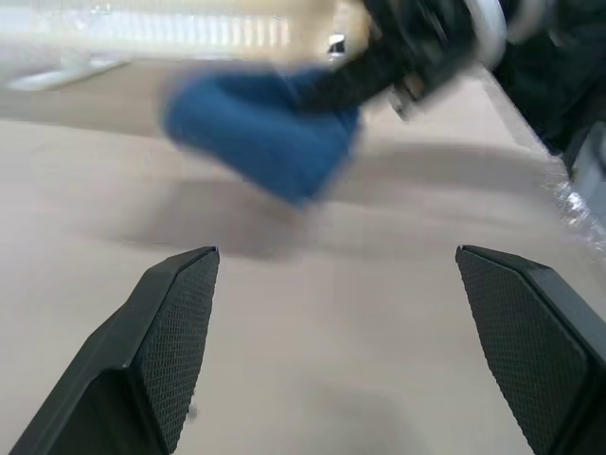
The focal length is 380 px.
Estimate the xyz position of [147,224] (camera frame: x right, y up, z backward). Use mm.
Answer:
(-80, 3, -191)

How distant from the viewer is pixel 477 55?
191mm

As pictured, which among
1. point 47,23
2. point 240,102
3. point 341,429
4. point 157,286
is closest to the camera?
point 157,286

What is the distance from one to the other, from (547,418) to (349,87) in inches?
6.34

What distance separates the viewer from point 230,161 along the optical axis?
0.548ft

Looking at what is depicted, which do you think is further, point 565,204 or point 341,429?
point 565,204

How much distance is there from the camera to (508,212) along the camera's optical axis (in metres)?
0.206

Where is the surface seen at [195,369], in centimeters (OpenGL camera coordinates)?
(-2.3, -3.0, -8.1)

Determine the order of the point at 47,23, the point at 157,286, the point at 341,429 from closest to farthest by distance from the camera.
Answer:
the point at 157,286, the point at 341,429, the point at 47,23

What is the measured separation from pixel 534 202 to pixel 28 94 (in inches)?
17.60

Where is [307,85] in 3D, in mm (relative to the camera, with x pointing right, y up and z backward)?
(3, 73, -186)

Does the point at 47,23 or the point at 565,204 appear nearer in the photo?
the point at 565,204

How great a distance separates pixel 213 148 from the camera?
0.545 feet

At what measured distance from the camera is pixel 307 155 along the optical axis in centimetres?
16.3

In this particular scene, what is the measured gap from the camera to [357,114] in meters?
0.192

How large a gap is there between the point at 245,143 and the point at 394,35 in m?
0.092

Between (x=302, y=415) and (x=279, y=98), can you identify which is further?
(x=279, y=98)

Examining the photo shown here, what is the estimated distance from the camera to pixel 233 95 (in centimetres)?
18.1

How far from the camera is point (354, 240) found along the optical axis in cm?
18.3

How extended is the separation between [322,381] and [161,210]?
130mm

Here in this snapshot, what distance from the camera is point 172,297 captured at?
72 millimetres

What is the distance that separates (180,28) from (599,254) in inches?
11.89

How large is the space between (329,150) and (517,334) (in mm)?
116
